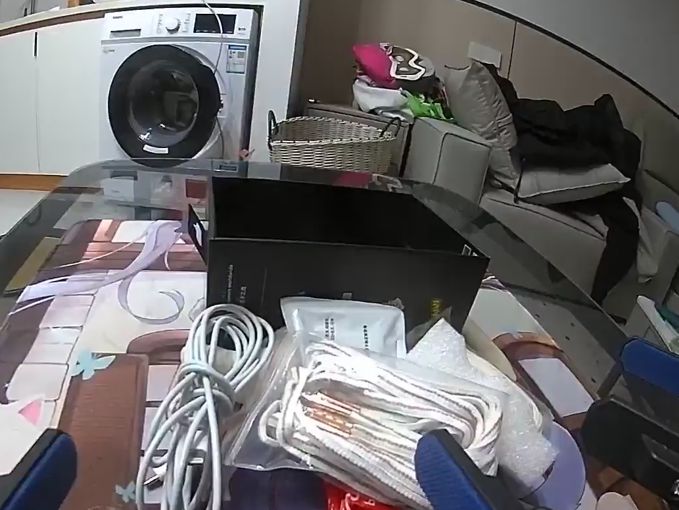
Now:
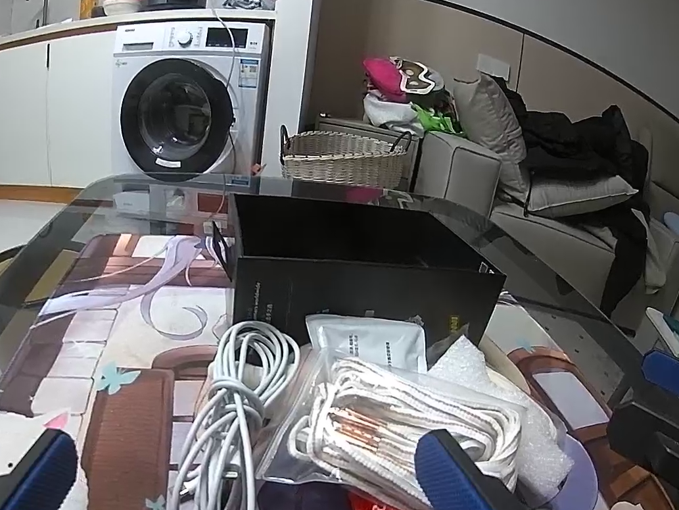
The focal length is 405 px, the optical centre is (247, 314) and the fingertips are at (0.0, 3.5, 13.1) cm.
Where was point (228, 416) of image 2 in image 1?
[197, 400]
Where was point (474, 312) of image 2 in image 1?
[458, 296]
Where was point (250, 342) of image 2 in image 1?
[222, 325]
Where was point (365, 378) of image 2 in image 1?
[339, 362]
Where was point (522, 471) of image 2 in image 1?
[503, 460]
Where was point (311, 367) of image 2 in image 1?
[285, 351]
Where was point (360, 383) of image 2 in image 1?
[333, 367]
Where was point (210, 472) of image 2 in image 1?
[176, 458]
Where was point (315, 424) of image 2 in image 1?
[286, 409]
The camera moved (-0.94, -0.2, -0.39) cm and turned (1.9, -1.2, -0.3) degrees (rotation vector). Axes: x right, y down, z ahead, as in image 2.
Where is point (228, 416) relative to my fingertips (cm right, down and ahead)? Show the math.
Match in image 1: (197, 400)
Lens distortion: small
Without the rotation = (197, 400) rotated by (-1.9, 1.2, 0.3) degrees = (205, 414)
Shift in x = 205 - 228 = -23 px
Pixels from centre = 205 - 247 = -42 px
Depth = (focal length * move right - pixels from centre * move ahead) / shift = (405 * (-0.94) - (-42) * (-0.39)) / (-23) = (-380.7 - 16.38) / (-23) = -397.08 / (-23) = 17.3 cm
Right of the camera = (x - centre x) * depth / focal length = (228 - 247) * 17.3 / 405 = -0.8 cm
Down from the camera = (y - centre y) * depth / focal length = (416 - 314) * 17.3 / 405 = 4.4 cm
From the fingertips = (right, down, depth) - fingertips = (-0.8, 4.4, 17.3) - (0.0, 3.5, 13.1) = (-0.8, 0.9, 4.2) cm
If I closed now, would that point be between the fingertips? no
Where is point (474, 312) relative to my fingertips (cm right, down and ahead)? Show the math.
Match in image 1: (458, 296)
Lens distortion: too large to triangulate
Estimated depth ~ 24.1 cm
Right of the camera ~ 15.2 cm
Down from the camera ~ -0.2 cm
From the fingertips = (right, down, depth) - fingertips = (15.2, -0.2, 24.1) - (0.0, 3.5, 13.1) = (15.2, -3.7, 11.0) cm
If I closed now, would that point be between the fingertips? no
